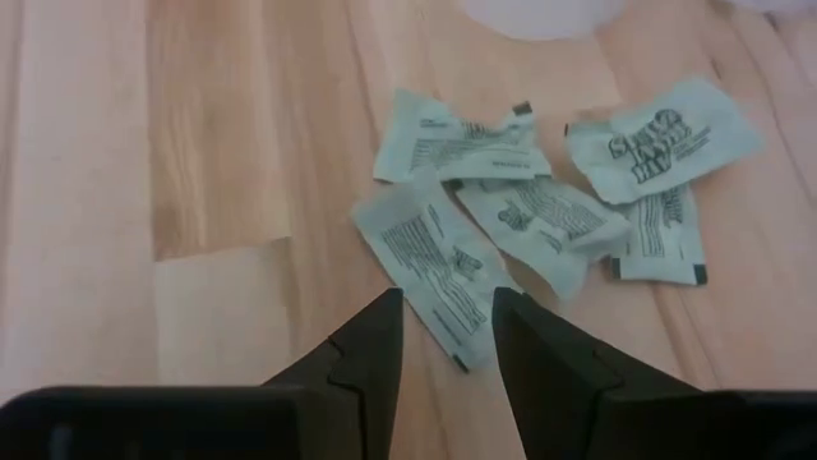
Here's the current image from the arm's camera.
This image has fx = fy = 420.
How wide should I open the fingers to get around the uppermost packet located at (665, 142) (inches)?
It measures about 1.3 in.
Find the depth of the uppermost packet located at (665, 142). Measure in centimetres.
The depth is 15.1 cm.
